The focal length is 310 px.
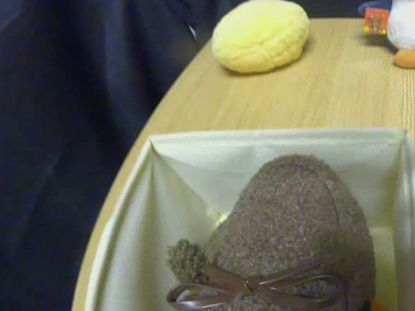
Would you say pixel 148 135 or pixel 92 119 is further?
pixel 92 119

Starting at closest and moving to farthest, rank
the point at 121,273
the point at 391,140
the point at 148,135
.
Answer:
the point at 391,140, the point at 121,273, the point at 148,135

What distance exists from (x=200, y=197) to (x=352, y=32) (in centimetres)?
47.0

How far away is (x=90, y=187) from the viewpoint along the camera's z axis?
2.753 ft

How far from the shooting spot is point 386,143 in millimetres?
164

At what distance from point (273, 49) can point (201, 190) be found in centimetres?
30.2

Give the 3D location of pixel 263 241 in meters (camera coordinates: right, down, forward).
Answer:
(0.024, 0.045, 0.138)

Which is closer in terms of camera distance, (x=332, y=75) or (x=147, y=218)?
(x=147, y=218)

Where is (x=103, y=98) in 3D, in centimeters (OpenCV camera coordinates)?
(-33.5, -19.0, 91.6)

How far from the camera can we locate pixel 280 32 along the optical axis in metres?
0.450

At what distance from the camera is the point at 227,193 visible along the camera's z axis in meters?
0.280

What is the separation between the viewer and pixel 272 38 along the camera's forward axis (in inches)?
17.89

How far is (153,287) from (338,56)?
1.572 feet

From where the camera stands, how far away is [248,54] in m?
0.470

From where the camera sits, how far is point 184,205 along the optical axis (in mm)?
284

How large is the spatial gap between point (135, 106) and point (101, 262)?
0.809 metres

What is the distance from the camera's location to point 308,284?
112mm

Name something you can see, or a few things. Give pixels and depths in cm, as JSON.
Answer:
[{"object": "open storage box", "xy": [130, 280], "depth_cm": 22.1}, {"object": "brown fuzzy shoe", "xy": [284, 251], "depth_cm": 12.8}]
